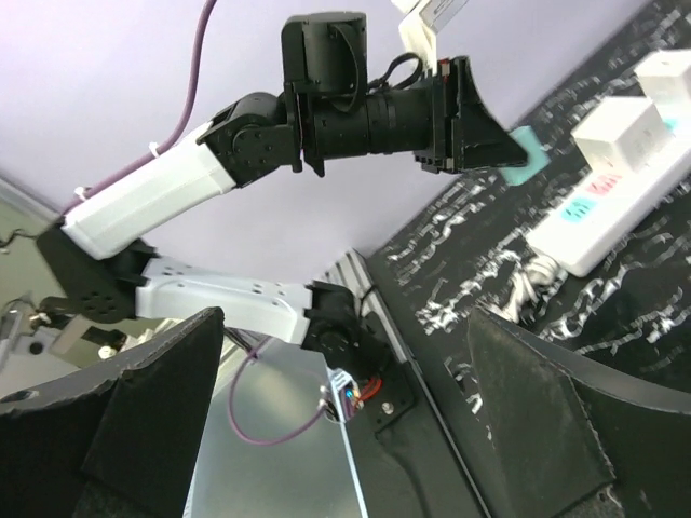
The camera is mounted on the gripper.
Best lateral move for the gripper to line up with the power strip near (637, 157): right.
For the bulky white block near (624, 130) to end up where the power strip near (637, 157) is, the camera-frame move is 2.6 cm right, 2.3 cm down and 1.8 cm forward.
